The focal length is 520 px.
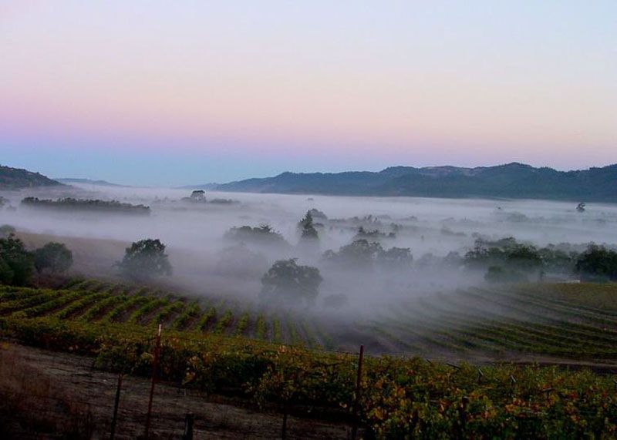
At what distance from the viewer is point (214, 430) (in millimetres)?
12875

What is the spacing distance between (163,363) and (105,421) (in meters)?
5.51

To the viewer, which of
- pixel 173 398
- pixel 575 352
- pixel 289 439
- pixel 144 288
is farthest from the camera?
pixel 144 288

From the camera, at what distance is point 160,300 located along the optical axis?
50.6m

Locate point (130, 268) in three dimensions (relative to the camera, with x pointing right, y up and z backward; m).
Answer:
(-23.66, -6.47, -69.81)

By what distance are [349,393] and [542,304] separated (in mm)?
41558

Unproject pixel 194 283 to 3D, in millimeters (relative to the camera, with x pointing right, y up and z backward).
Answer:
(-15889, -8833, -73250)

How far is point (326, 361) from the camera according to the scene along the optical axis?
53.2ft

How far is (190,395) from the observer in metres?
16.4

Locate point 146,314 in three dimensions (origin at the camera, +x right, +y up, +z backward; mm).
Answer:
(-13806, -8040, -44812)

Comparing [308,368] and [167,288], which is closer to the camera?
[308,368]

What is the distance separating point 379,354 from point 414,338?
5.52 meters

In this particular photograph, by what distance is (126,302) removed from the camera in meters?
45.9

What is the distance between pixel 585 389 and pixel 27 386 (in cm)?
1424

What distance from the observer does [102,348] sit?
1898 centimetres

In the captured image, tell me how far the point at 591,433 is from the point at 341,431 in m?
6.03

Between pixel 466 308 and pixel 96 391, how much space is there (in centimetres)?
4503

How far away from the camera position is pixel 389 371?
1480 cm

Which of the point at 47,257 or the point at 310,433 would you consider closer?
the point at 310,433

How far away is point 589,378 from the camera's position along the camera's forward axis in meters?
16.4

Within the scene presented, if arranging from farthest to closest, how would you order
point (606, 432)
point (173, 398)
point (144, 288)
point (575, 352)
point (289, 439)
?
point (144, 288)
point (575, 352)
point (173, 398)
point (289, 439)
point (606, 432)

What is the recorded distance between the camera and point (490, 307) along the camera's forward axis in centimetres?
5328

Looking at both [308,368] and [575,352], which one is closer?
[308,368]
